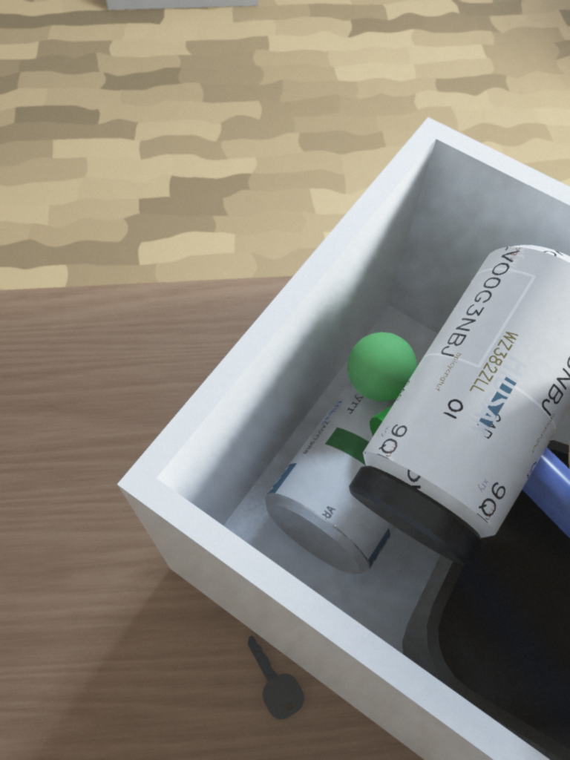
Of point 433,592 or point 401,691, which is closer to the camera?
point 401,691

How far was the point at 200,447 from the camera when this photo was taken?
317 millimetres

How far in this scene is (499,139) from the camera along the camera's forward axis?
1.51 m

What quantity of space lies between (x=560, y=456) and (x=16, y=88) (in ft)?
5.07

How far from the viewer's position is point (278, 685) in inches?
16.01

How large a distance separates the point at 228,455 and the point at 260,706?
0.514 feet

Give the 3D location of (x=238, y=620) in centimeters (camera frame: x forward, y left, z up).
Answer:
(42.5, 2.8, -14.8)

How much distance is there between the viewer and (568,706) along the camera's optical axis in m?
0.40

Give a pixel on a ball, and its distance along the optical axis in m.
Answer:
(381, 366), 0.380 m

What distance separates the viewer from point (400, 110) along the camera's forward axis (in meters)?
1.54

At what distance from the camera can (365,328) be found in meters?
0.50

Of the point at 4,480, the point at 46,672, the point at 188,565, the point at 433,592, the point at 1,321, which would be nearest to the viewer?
the point at 188,565

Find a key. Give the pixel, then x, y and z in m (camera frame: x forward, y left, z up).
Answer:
(277, 686), at (0.406, 0.005, -0.180)

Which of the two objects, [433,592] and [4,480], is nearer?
[433,592]

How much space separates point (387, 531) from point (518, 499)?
0.370 ft

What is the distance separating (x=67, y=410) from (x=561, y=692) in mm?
363

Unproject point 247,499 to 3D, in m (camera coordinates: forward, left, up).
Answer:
(0.457, 0.025, -0.079)

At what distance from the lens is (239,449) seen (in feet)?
1.24

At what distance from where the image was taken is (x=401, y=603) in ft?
1.41
